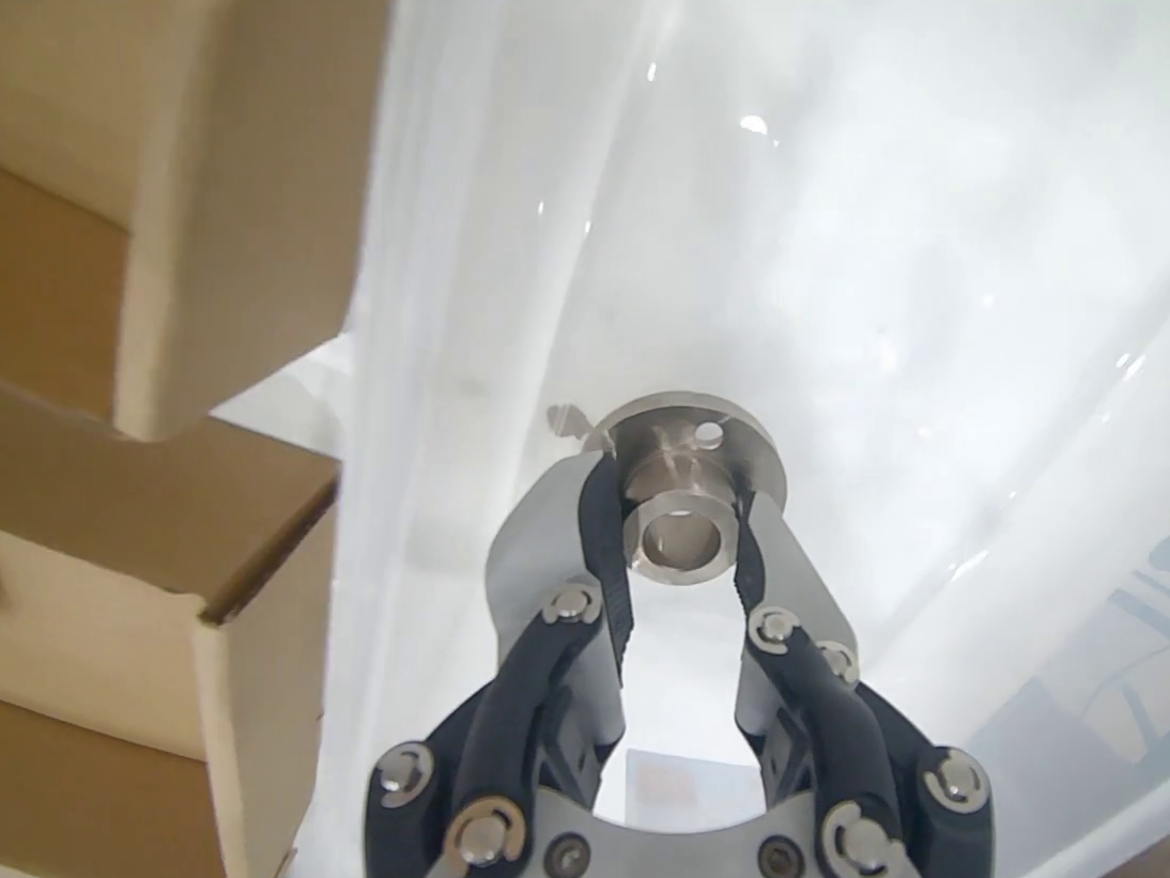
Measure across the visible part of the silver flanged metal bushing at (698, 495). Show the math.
Physical size: about 5.1 cm
Edges: (661, 395), (725, 569)
Size in pixels = sqrt((725 - 661)^2 + (569 - 395)^2) = 185 px
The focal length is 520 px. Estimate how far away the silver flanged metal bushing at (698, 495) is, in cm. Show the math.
Depth = focal length * physical size / size in pixels = 520 * 5.1 / 185 = 14.3 cm
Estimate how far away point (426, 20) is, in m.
0.101
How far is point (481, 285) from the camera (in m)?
0.132
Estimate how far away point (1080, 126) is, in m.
0.118
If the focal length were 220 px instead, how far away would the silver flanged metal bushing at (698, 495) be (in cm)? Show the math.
Depth = focal length * physical size / size in pixels = 220 * 5.1 / 185 = 6.1 cm
